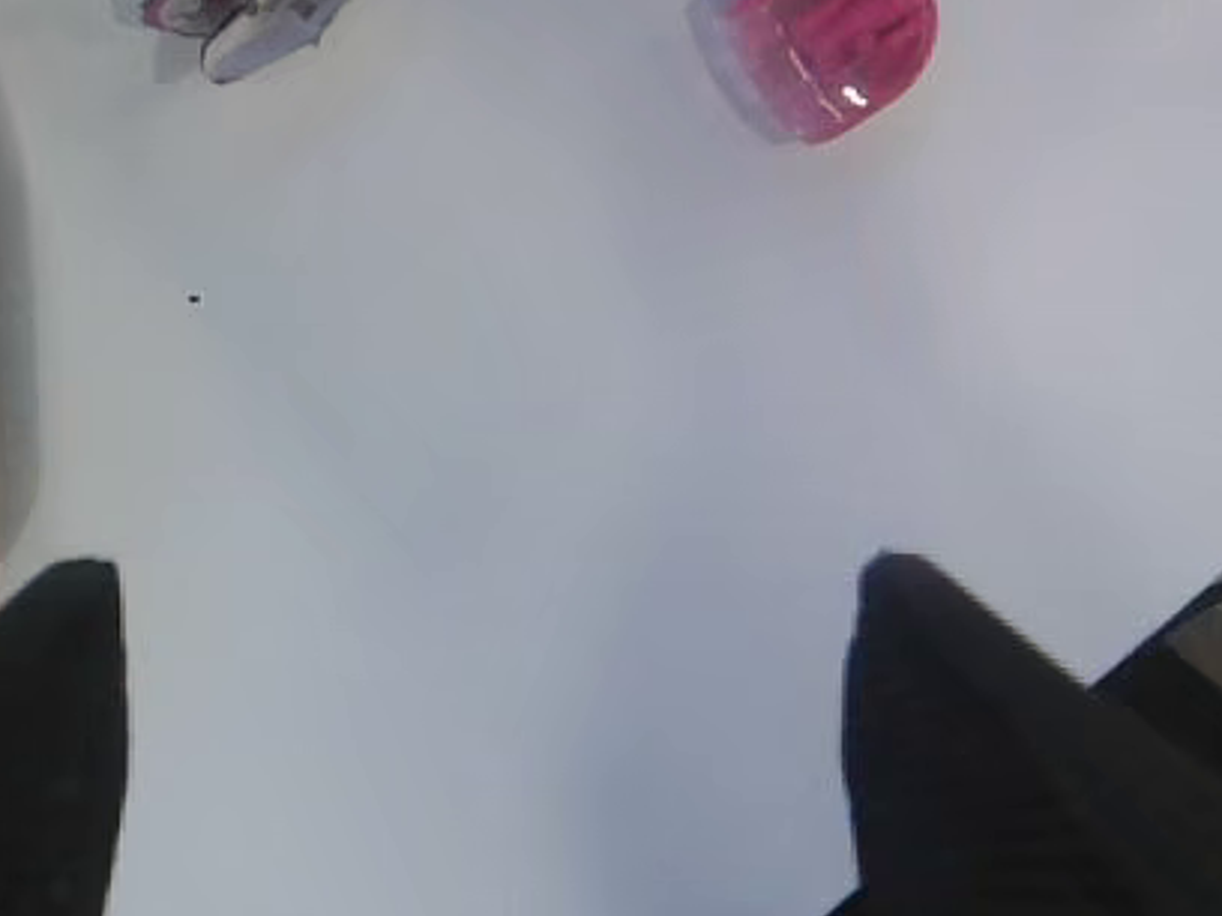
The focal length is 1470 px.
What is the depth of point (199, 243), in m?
0.310
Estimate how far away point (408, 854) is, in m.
0.318
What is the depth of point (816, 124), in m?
0.319
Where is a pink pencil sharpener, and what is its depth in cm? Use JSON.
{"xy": [825, 40], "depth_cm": 31.6}
